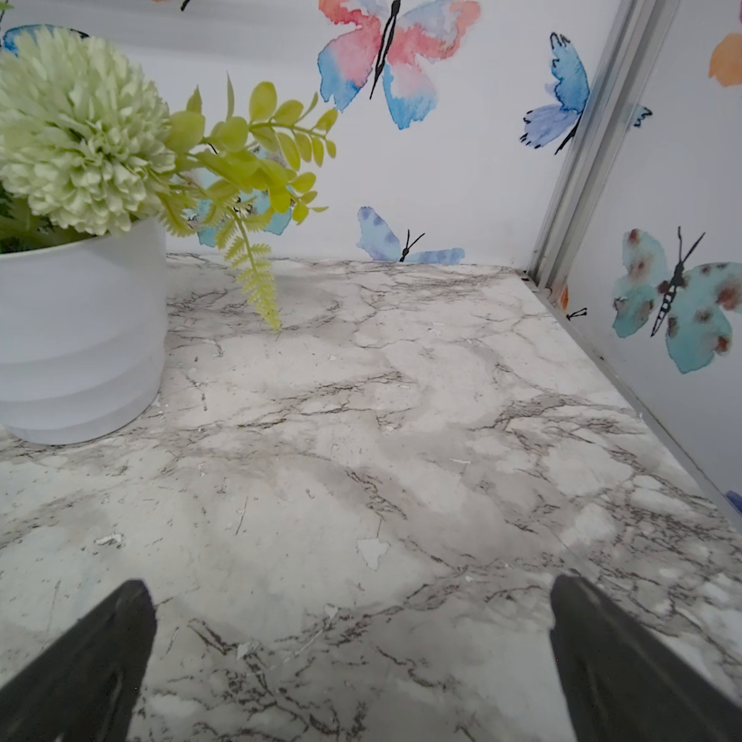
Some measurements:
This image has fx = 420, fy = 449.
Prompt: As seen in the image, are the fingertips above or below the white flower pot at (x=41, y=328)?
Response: Below.

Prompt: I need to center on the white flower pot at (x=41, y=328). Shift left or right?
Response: Left.

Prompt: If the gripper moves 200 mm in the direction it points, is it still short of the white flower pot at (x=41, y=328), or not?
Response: no

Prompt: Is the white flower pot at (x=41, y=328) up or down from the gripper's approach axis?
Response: Up.

